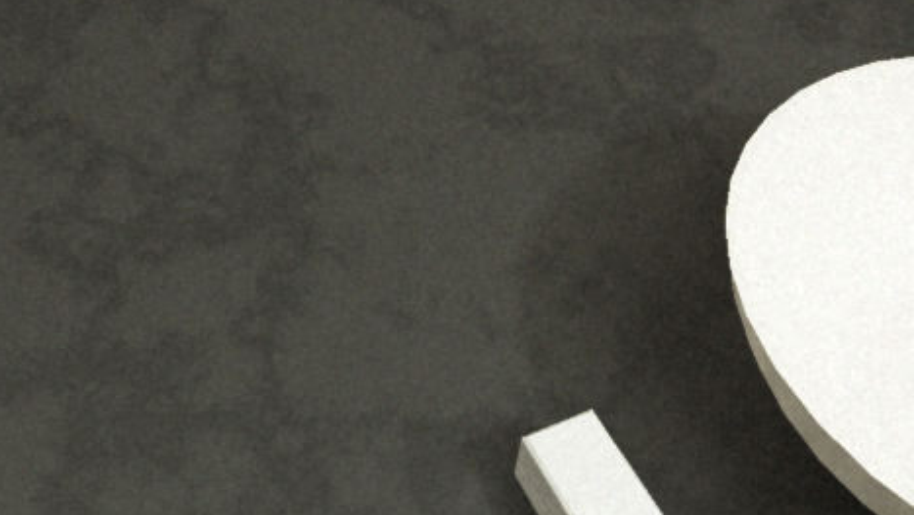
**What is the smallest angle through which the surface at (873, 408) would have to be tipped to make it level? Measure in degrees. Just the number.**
6

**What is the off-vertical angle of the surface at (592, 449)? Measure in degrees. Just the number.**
90

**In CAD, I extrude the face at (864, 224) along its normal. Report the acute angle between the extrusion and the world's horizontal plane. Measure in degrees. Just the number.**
45

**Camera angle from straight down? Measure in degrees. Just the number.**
40

